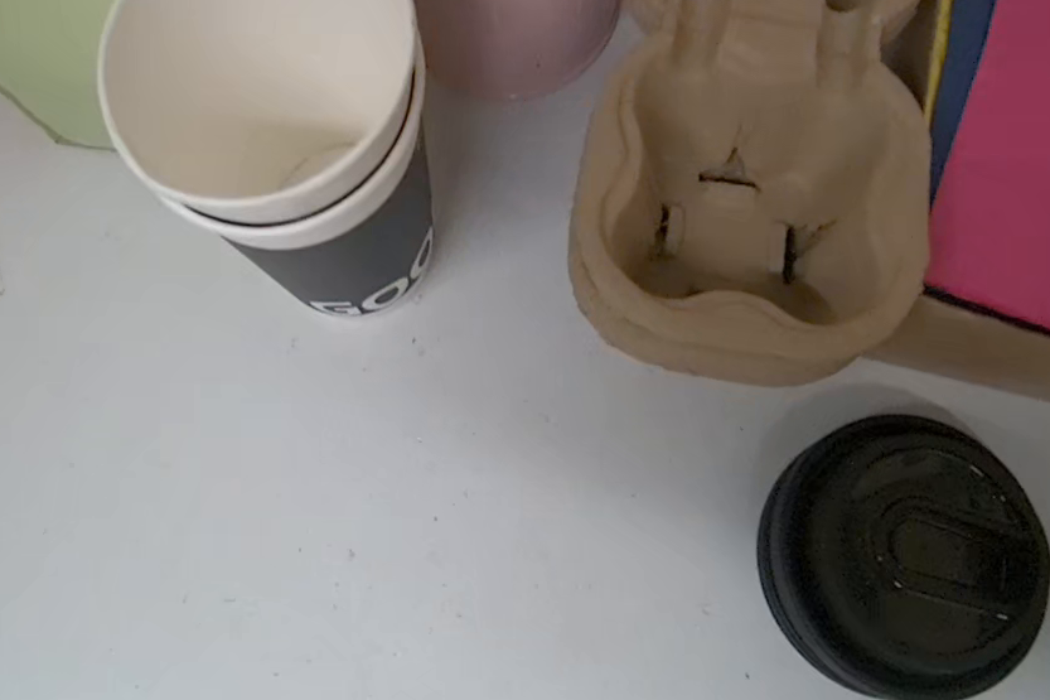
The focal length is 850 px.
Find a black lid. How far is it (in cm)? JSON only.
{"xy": [900, 525], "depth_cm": 27.9}
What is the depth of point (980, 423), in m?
0.32
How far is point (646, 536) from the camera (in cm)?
31.7
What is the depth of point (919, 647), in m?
0.27
